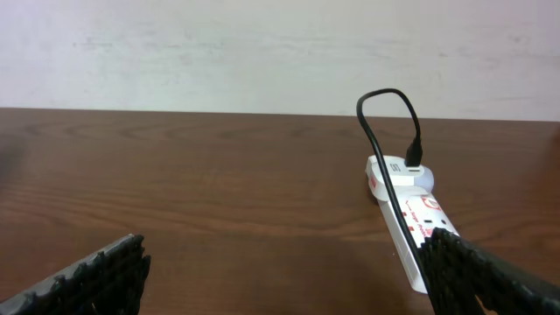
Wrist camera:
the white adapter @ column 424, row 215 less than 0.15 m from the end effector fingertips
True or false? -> false
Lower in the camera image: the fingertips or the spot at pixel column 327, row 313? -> the spot at pixel column 327, row 313
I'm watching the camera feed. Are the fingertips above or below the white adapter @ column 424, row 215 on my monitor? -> below
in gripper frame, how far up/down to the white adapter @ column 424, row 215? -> down 0.117 m
